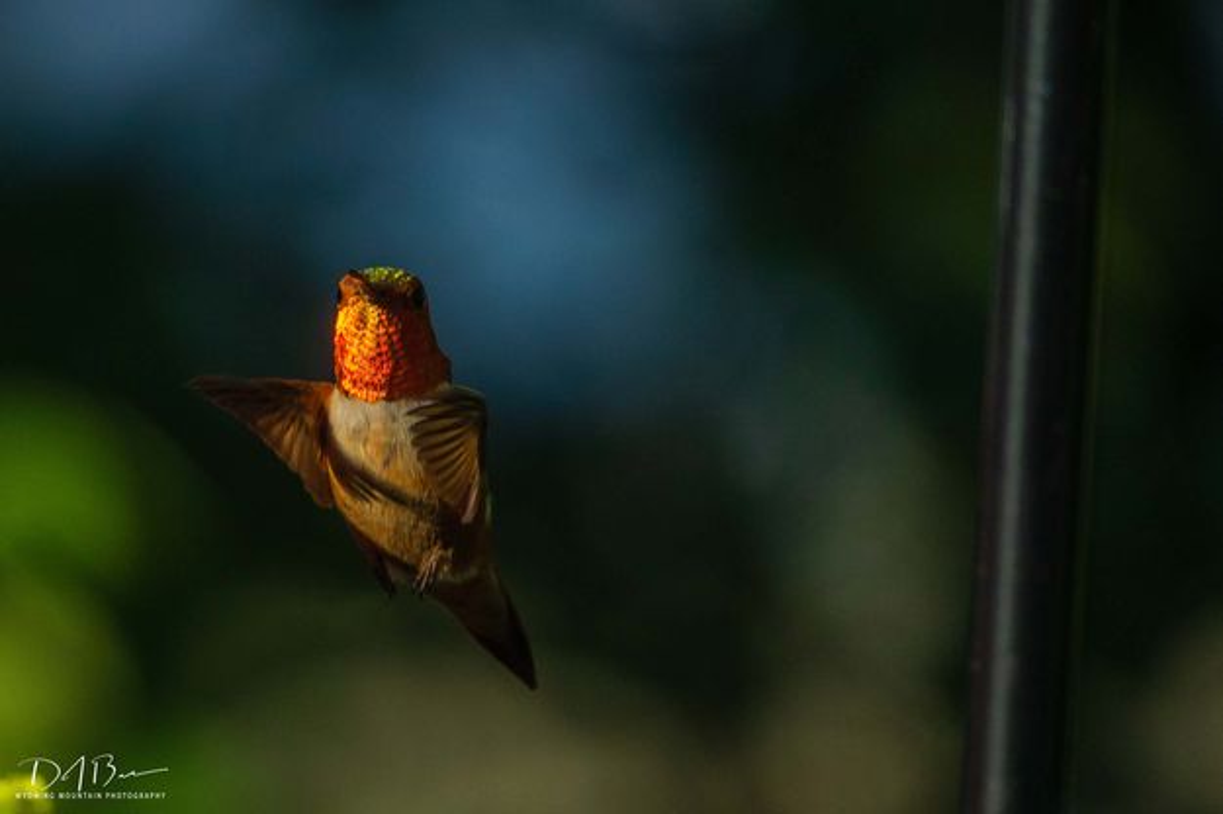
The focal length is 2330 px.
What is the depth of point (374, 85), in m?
0.366
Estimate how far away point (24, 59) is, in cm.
36.7
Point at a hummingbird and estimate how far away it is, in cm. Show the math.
Location: (392, 454)
Edge pixels: (337, 290), (529, 685)
Apparent size = √((529 - 337)² + (685 - 290)²) = 439 px
True size ≈ 6.8 cm
Distance from the camera = focal length · true size / apparent size = 2330 · 6.8 / 439 = 36.1 cm
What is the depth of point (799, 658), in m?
0.375
